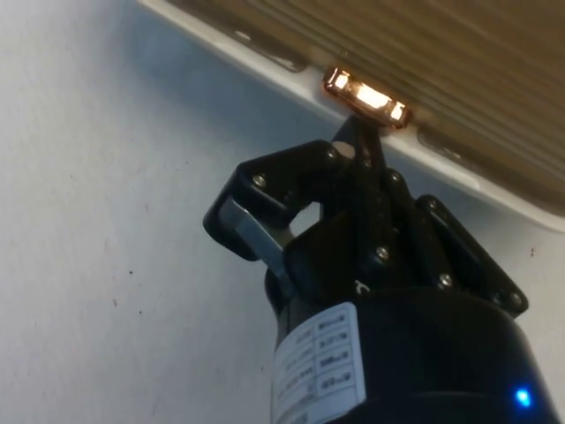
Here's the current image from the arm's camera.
Q1. What distance separates the small amber handle located at column 366, row 93 from the camera? Tell me briefly.
A1. That's 233 millimeters.

Q2. From where this photo was taken, how far away is point column 281, row 45? Tell me briefly.
A2. Looks like 238 millimeters.

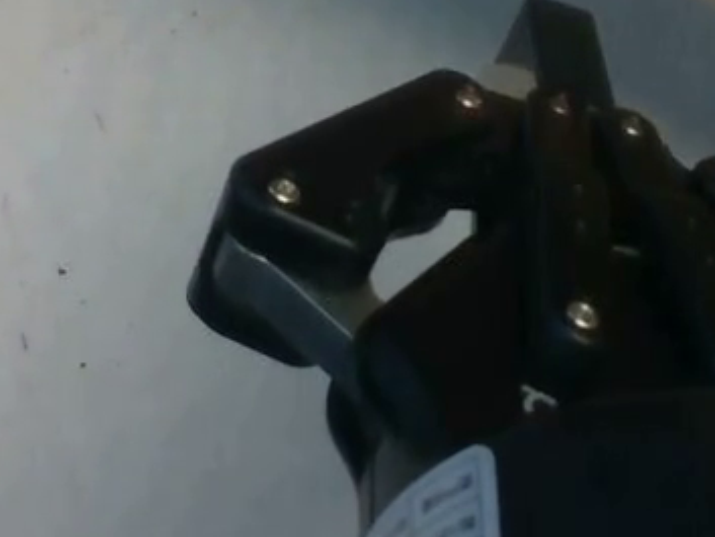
Q3. What distance separates point column 136, row 369 from the camera? Tell me briefly.
A3. That's 379 millimeters.

Q4. From where this photo was taken, how far away is point column 209, row 148? Tell me briefly.
A4. Looks like 370 millimeters.

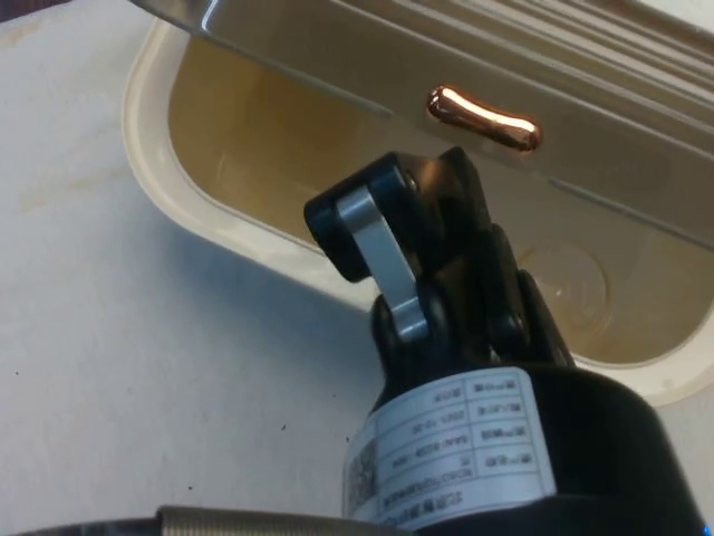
Q5. What distance separates point column 186, row 343 from the camera? Tell me briefly.
A5. That's 468 millimeters.

Q6. From where this photo was taken, how far away is point column 228, row 271? Tell me briefly.
A6. Looks like 474 millimeters.

